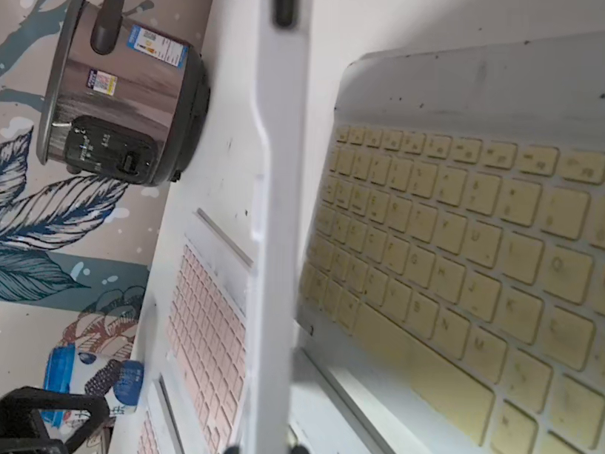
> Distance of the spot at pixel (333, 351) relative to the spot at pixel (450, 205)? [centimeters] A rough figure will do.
10 centimeters
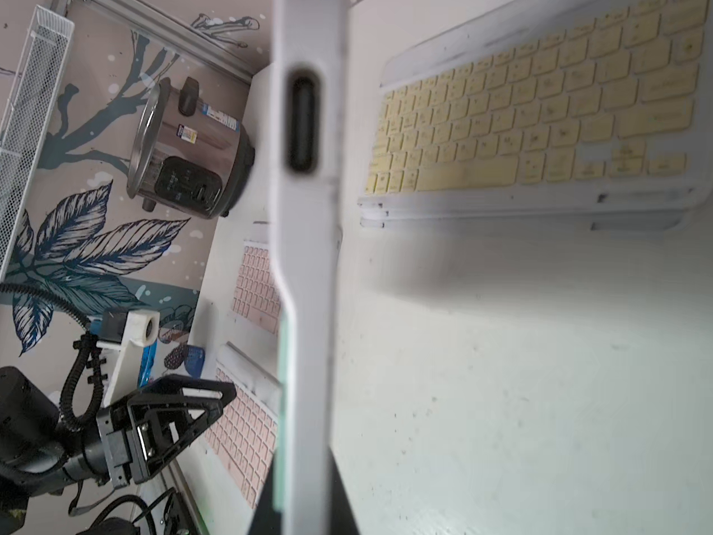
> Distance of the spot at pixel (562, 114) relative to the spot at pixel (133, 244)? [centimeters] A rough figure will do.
72 centimeters
